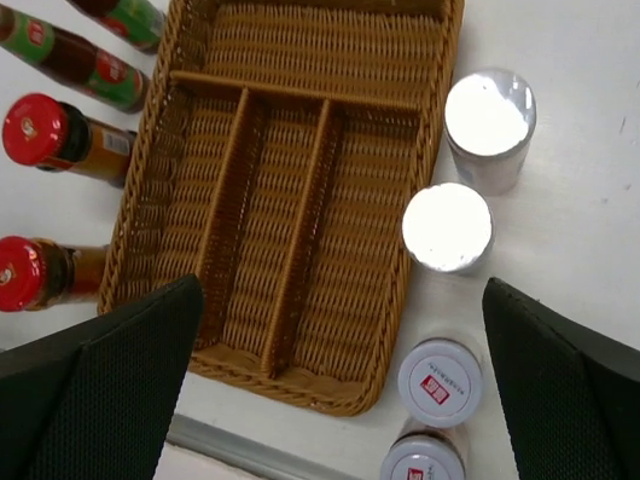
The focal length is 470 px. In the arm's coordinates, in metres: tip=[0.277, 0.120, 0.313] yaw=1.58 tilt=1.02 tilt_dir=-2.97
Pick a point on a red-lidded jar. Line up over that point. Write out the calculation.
Red-lidded jar: at (27, 273)
Going straight down, the gripper lands at: (441, 286)
Offset right in the image: about -0.335 m
Offset up in the image: about 0.008 m
Image right, in the arm's axes = (cos(yaw), sin(yaw)) = (cos(1.58), sin(1.58)) = (-0.009, 1.000)
Image up, in the arm's axes = (-sin(yaw), cos(yaw)) = (-1.000, -0.009)
Move = offset right * image right + offset up * image up = -0.335 * (-0.009, 1.000) + 0.008 * (-1.000, -0.009) = (-0.005, -0.335) m
Goal = tip + move = (0.277, 0.120) + (-0.005, -0.335) = (0.272, -0.215) m
Distance to move = sqrt((-0.005)^2 + (-0.335)^2) = 0.335 m
Lined up before the move (within 0.02 m)? 0.335 >= 0.02, so no
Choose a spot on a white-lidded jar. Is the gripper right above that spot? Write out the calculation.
White-lidded jar: at (490, 116)
Going straight down, the gripper lands at: (441, 286)
Offset right in the image: about 0.048 m
Offset up in the image: about 0.106 m
Image right, in the arm's axes = (cos(yaw), sin(yaw)) = (cos(1.58), sin(1.58)) = (-0.009, 1.000)
Image up, in the arm's axes = (-sin(yaw), cos(yaw)) = (-1.000, -0.009)
Move = offset right * image right + offset up * image up = 0.048 * (-0.009, 1.000) + 0.106 * (-1.000, -0.009) = (-0.106, 0.047) m
Goal = tip + move = (0.277, 0.120) + (-0.106, 0.047) = (0.171, 0.167) m
Distance to move = sqrt((-0.106)^2 + 0.047^2) = 0.116 m
Lined up (within 0.02 m)? 0.116 >= 0.02, so no
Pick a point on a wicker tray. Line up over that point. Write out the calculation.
Wicker tray: at (286, 145)
Going straight down, the gripper lands at: (441, 286)
Offset right in the image: about -0.154 m
Offset up in the image: about 0.141 m
Image right, in the arm's axes = (cos(yaw), sin(yaw)) = (cos(1.58), sin(1.58)) = (-0.009, 1.000)
Image up, in the arm's axes = (-sin(yaw), cos(yaw)) = (-1.000, -0.009)
Move = offset right * image right + offset up * image up = -0.154 * (-0.009, 1.000) + 0.141 * (-1.000, -0.009) = (-0.140, -0.155) m
Goal = tip + move = (0.277, 0.120) + (-0.140, -0.155) = (0.137, -0.035) m
Distance to move = sqrt((-0.140)^2 + (-0.155)^2) = 0.209 m
Lined up before the move (within 0.02 m)? 0.209 >= 0.02, so no
